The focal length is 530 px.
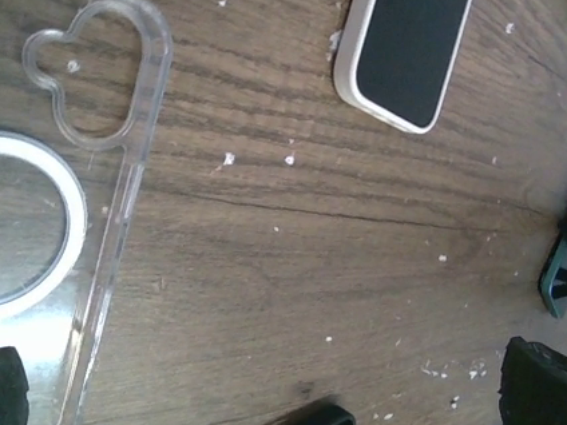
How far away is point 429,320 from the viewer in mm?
345

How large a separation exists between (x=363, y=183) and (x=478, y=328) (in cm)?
20.1

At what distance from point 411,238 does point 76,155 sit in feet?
0.667

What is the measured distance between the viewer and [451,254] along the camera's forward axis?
344 millimetres

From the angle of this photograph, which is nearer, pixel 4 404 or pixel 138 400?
pixel 4 404

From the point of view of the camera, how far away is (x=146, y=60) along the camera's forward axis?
0.547 ft

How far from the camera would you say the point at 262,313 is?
9.23 inches

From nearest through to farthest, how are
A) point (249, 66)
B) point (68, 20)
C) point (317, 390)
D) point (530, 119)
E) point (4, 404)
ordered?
point (4, 404), point (68, 20), point (249, 66), point (317, 390), point (530, 119)

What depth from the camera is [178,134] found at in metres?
0.182

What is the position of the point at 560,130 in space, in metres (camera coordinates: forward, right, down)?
(0.427, 0.224, -0.067)

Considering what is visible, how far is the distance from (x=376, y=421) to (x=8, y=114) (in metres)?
0.277

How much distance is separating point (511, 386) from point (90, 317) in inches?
5.23

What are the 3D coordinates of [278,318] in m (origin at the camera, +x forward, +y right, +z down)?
(0.243, -0.002, 0.048)

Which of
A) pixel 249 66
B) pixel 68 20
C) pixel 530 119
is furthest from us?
pixel 530 119

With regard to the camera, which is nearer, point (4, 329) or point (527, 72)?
point (4, 329)

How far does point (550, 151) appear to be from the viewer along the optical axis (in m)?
0.422

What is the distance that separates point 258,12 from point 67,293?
12.1 cm

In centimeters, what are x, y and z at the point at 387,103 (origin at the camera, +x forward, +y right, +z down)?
(24.0, 4.7, -5.0)

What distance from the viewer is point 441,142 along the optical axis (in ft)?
1.000

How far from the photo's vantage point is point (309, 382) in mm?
271

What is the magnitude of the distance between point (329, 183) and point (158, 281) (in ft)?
0.308

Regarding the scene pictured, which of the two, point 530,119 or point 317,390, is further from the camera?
point 530,119

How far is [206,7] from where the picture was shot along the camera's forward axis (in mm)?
178
